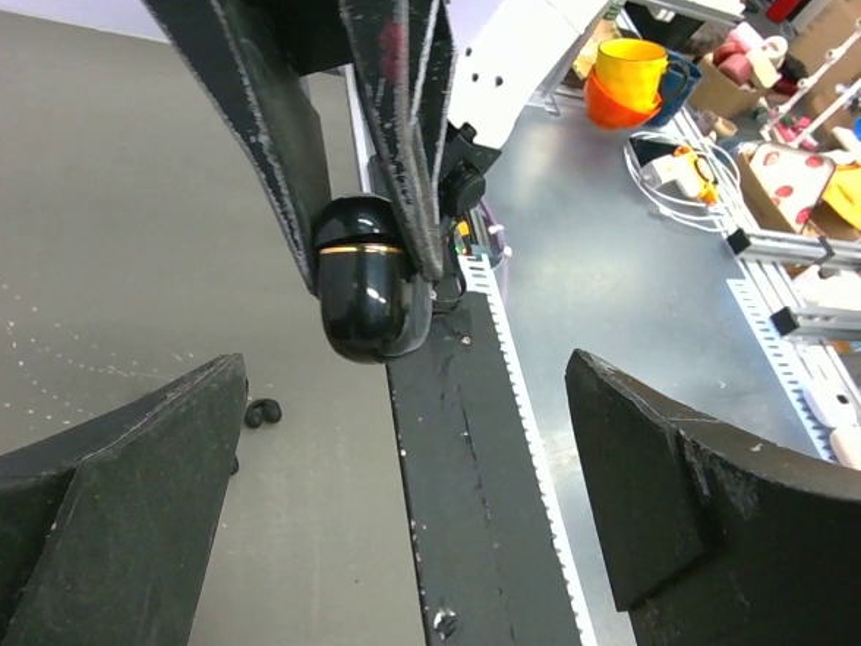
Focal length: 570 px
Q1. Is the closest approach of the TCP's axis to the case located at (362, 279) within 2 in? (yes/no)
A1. Yes.

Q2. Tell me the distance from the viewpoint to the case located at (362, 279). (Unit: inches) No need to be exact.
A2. 6 in.

